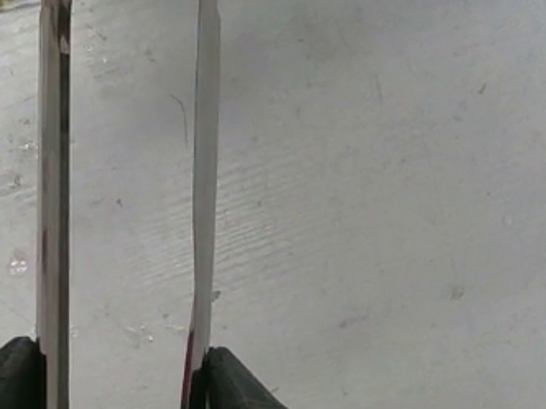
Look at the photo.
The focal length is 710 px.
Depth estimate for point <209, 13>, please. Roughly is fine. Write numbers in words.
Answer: Twenty-four centimetres
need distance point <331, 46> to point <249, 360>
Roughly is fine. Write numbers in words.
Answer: Twelve centimetres
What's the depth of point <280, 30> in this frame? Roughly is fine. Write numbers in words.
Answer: Twenty-five centimetres
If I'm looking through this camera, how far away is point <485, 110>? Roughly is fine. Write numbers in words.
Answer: Twenty-seven centimetres
